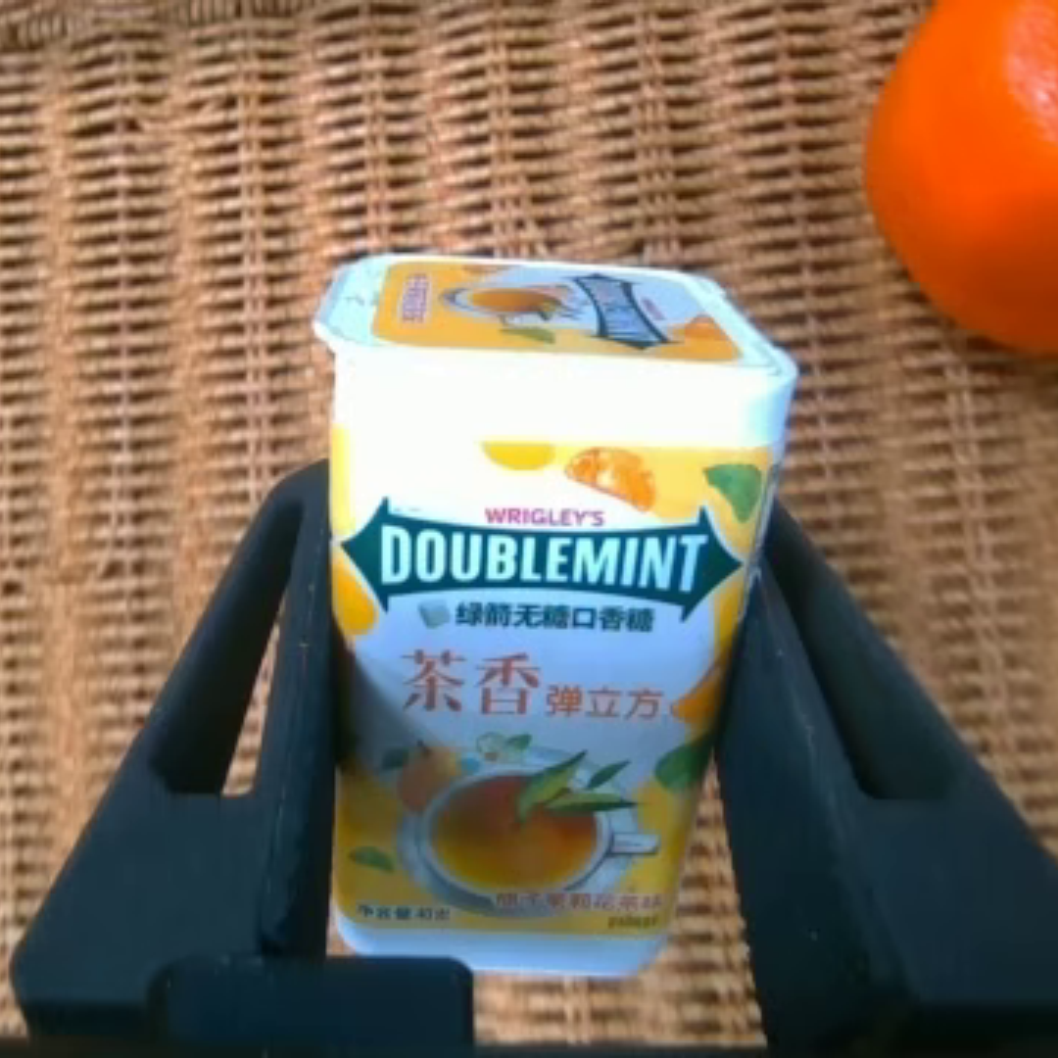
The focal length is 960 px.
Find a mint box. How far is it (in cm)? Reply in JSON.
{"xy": [548, 630], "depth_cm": 10.8}
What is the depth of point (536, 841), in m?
0.12
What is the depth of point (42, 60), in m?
0.22
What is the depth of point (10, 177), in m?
0.22
